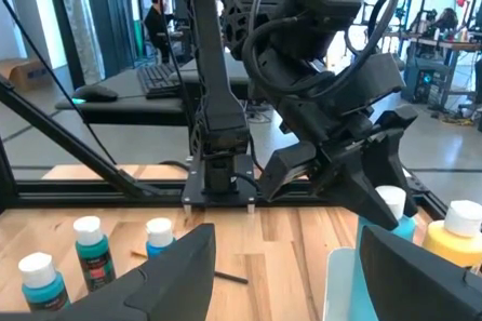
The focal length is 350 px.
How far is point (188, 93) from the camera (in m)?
0.94
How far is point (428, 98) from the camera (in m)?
4.58
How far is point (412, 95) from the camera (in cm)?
471.1
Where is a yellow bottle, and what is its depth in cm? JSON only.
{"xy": [456, 241], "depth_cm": 29.3}
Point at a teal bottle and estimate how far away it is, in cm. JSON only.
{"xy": [92, 239], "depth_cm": 37.5}
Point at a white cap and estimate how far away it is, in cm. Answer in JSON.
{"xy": [466, 212], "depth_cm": 29.0}
